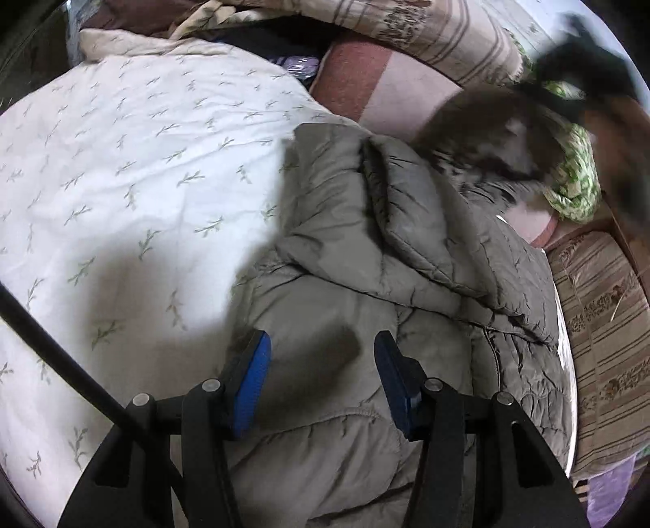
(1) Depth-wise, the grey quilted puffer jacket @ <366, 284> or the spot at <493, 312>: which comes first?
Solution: the grey quilted puffer jacket @ <366, 284>
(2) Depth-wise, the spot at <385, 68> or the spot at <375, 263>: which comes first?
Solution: the spot at <375, 263>
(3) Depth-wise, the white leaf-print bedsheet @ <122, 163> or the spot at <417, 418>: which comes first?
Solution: the spot at <417, 418>
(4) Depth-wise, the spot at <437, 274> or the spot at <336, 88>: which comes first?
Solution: the spot at <437, 274>
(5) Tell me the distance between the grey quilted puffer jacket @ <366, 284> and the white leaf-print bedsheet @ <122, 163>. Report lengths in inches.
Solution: 9.3 inches
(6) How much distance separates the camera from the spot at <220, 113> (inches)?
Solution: 9.4 inches
